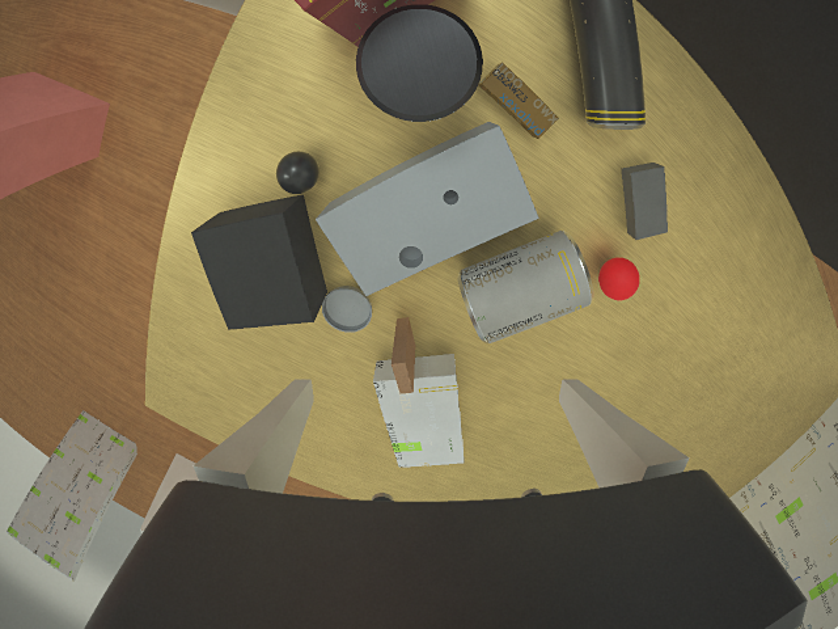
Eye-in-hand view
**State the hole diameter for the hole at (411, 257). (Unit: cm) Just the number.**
2

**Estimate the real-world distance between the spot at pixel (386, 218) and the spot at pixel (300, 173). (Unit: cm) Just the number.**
8

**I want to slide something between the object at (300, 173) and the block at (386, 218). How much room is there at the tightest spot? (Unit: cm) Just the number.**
2

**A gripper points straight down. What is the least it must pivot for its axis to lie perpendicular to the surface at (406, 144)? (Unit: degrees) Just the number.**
0

